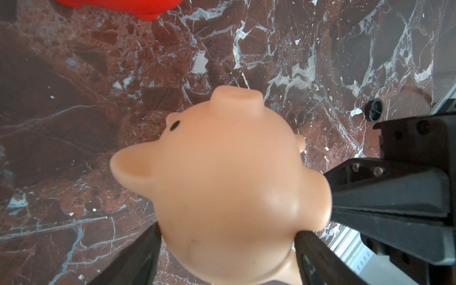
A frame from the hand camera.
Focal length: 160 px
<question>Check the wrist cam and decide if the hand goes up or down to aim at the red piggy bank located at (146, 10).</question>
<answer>Shift up, then it points at the red piggy bank located at (146, 10).</answer>
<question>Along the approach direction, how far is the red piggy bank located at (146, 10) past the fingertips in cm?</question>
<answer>About 6 centimeters along the axis.</answer>
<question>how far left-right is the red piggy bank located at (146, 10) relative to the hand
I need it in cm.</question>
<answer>Just about 5 centimeters to the left.</answer>
